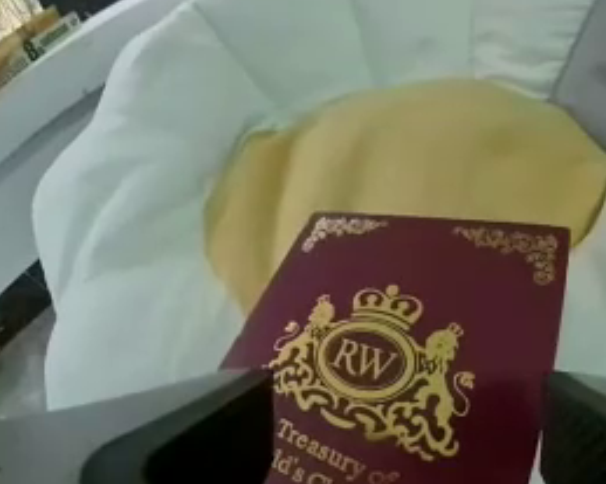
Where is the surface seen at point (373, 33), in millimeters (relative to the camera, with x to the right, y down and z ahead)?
(87, -291, 436)

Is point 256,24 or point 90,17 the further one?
point 90,17

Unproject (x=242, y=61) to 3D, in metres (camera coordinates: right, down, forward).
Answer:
(-0.092, -0.241, 0.455)

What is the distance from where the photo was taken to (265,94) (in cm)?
45.6

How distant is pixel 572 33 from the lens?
279 mm

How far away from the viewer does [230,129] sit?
0.413 m

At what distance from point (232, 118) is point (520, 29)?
0.371 metres

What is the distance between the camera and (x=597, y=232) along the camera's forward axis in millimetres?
179

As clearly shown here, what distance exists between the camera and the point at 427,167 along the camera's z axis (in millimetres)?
255

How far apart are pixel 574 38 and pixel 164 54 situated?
502 millimetres

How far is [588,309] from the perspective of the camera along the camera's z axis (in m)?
0.154

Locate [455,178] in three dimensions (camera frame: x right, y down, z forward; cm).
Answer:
(11.1, -4.6, 24.1)

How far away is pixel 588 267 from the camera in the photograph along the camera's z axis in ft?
0.549

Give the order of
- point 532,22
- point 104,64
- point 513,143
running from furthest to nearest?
point 104,64
point 532,22
point 513,143

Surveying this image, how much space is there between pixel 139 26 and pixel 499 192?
2.049ft

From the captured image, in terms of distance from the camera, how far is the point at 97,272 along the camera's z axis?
0.315m

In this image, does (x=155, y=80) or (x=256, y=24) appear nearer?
(x=155, y=80)

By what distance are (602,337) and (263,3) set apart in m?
0.548

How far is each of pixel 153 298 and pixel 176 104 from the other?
9.02 inches

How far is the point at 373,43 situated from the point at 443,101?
19.6cm

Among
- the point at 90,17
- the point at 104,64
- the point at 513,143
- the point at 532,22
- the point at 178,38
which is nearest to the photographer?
the point at 513,143

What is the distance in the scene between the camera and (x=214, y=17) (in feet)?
1.505

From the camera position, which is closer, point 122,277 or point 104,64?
point 122,277
